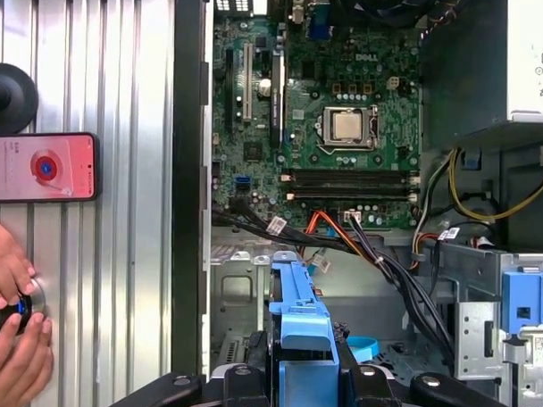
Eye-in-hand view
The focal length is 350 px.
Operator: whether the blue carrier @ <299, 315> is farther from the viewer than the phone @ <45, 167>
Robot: No.
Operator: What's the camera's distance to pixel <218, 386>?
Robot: 107 mm.
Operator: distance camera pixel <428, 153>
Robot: 428 mm.
